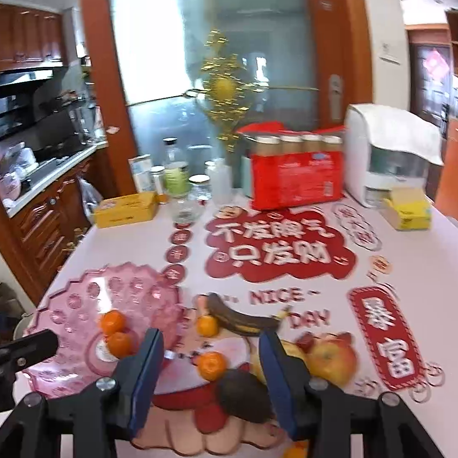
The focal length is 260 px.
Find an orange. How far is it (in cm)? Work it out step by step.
Location: (211, 364)
Endpoints: (198, 370), (227, 361)
Span in the image = sqrt((227 - 198)^2 + (370 - 361)^2) = 30 px
Physical span: about 3.9 cm
Depth = focal length * physical span / span in the image = 260 * 3.9 / 30 = 33.8 cm
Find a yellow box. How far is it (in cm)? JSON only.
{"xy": [139, 207], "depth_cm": 67.3}
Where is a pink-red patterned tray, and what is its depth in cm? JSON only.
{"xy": [139, 292], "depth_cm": 42.4}
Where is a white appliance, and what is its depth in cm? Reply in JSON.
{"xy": [390, 144], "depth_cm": 46.7}
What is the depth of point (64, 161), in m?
1.666
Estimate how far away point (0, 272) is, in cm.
106.8
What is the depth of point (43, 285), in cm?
123.0
